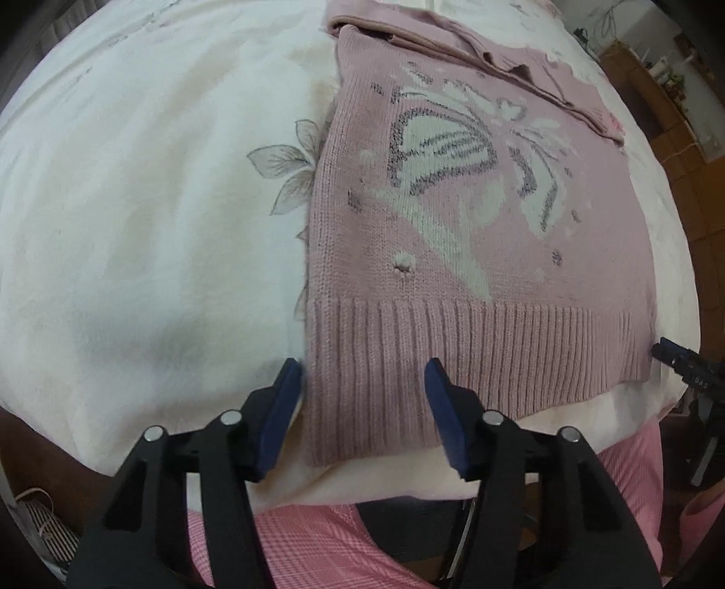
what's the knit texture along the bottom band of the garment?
It's ribbed, with raised lines running up and down the band.
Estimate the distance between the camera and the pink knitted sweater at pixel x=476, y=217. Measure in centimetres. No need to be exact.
Approximately 16 cm
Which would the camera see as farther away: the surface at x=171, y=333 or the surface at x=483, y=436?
The surface at x=171, y=333
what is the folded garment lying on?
It's lying on a white, padded-looking fabric surface with a printed plant pattern.
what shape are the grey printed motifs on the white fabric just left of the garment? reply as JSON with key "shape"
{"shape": "leaf"}
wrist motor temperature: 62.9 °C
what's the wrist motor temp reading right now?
The wrist motor temperature reads 62.9 °C.
